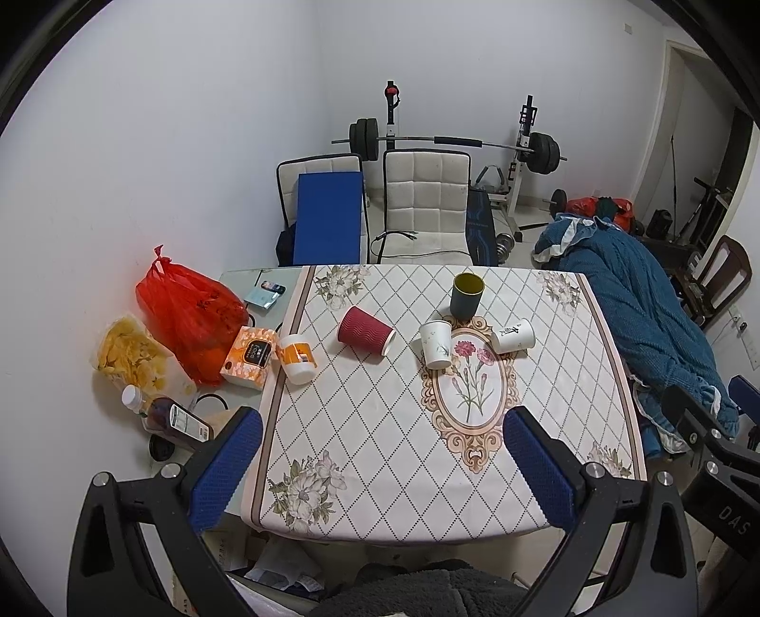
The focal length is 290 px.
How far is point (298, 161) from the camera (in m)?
1.210
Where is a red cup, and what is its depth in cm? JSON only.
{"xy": [360, 331], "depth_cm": 63.8}
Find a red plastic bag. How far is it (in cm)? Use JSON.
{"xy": [191, 311], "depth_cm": 56.6}
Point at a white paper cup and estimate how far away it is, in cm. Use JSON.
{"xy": [433, 332], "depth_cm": 63.5}
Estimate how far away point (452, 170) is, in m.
1.218
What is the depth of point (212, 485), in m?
0.074
